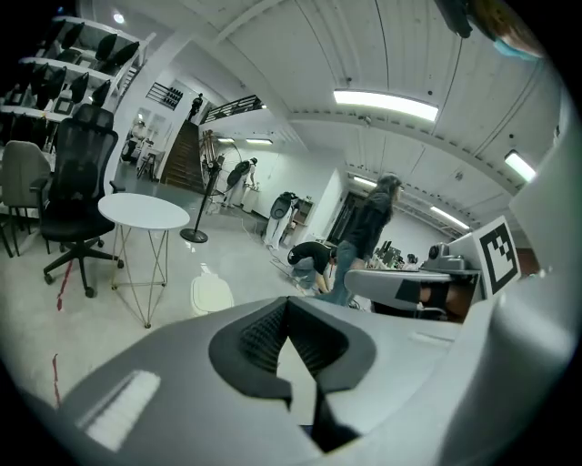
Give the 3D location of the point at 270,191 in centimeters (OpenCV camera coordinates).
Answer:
(-56.1, -121.5, 403.3)

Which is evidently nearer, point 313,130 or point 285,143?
point 313,130

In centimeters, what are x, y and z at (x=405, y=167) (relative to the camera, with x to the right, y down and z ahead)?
(259.4, -145.0, 236.4)

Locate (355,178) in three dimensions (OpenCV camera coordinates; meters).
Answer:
(1.827, -1.467, 3.454)

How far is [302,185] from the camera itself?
11.704 ft

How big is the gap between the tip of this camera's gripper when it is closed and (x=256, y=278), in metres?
1.655

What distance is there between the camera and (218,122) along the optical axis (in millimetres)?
4031

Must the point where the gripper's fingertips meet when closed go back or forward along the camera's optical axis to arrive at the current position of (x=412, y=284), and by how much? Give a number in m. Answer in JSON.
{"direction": "back", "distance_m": 0.021}

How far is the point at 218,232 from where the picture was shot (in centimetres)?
234.8

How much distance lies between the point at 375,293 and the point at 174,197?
3.076 m

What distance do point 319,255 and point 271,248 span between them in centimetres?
139.9

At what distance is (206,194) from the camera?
1671mm

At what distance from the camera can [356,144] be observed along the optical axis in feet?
8.519

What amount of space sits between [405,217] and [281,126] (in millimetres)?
5318

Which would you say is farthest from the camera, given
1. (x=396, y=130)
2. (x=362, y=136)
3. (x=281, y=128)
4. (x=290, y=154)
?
(x=290, y=154)

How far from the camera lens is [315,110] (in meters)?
2.099

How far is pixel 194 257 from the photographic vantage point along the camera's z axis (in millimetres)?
1372

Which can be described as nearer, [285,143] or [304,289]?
[304,289]

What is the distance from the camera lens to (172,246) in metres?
1.312

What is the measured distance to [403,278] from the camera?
0.095 m

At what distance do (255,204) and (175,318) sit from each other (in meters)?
3.901

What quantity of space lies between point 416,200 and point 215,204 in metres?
6.146

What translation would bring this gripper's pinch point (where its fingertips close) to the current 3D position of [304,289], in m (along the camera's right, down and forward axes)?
(0.193, 0.725, 1.637)

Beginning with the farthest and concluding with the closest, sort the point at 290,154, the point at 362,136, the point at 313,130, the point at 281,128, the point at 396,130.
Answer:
the point at 290,154, the point at 281,128, the point at 313,130, the point at 362,136, the point at 396,130

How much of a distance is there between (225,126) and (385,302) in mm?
6141

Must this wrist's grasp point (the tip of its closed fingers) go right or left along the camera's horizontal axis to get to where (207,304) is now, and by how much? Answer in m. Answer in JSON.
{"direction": "left", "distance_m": 0.369}

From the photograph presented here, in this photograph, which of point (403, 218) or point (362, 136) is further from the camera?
point (403, 218)
